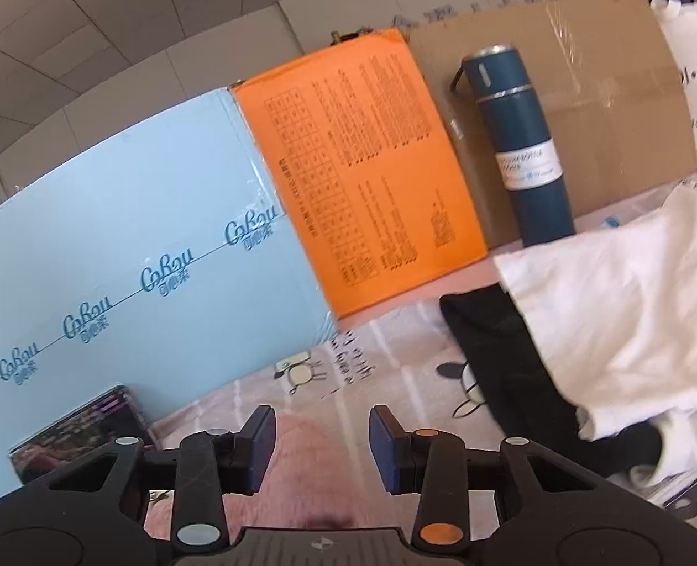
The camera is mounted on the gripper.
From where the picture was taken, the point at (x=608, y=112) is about 42.4 cm away.
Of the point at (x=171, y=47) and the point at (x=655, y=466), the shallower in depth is the point at (x=655, y=466).
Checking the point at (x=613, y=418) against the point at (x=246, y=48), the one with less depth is the point at (x=613, y=418).
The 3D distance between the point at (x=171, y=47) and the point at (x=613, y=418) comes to 428.2 cm.
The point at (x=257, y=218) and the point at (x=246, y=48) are 386.5 cm apart.
